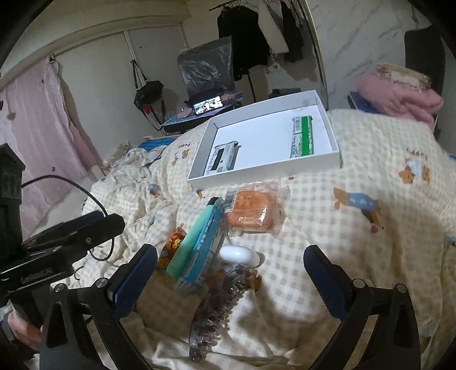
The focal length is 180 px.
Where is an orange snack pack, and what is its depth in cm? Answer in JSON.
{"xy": [252, 211], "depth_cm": 22.2}
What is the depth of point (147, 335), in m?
0.140
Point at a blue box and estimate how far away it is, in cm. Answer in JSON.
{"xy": [199, 242], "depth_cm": 21.3}
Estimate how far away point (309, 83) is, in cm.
133.0
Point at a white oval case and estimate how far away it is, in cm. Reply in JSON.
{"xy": [238, 255], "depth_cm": 19.0}
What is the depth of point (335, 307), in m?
0.061
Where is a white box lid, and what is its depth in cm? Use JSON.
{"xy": [265, 168], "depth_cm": 25.4}
